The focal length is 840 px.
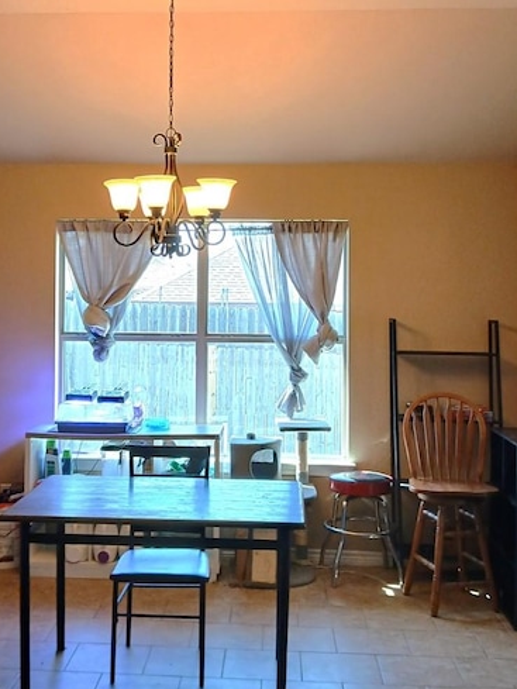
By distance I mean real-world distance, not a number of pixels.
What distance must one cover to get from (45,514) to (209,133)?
8.82ft

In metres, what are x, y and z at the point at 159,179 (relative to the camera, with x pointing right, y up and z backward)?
(-0.36, 0.60, -3.00)

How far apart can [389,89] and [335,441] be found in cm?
219

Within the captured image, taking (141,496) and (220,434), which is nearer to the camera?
(141,496)

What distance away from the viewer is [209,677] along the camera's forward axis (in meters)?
3.62

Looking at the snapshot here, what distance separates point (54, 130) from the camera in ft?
16.3

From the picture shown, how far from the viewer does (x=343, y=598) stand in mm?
4617

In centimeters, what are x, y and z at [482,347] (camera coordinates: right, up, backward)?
(138, -1, -524)

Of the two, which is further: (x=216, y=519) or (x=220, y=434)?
(x=220, y=434)

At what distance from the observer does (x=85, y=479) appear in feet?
12.7

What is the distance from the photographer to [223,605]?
4.48 m

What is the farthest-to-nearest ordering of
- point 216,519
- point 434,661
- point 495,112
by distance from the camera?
point 495,112 → point 434,661 → point 216,519

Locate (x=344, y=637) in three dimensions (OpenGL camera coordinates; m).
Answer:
(0.41, -1.40, -4.08)

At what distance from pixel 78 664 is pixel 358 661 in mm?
1249

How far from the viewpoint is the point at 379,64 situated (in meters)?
4.50

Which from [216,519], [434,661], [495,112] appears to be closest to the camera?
[216,519]

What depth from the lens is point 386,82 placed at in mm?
4620

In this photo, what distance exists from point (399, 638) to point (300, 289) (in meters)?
2.16

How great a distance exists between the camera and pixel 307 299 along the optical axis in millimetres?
5268

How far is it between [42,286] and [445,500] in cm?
277

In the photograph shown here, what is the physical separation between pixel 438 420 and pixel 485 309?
2.70 feet

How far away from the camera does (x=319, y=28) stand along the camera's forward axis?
4.29 meters

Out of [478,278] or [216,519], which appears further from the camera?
[478,278]
